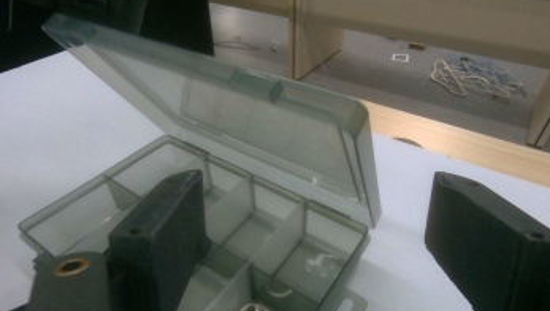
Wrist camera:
farther object (point [438, 38] | point [411, 232])	point [438, 38]
estimated depth of point [378, 297]	224 mm
Euclidean distance point [251, 181] to point [265, 56]	2042 mm
camera depth of point [251, 181]	264 mm
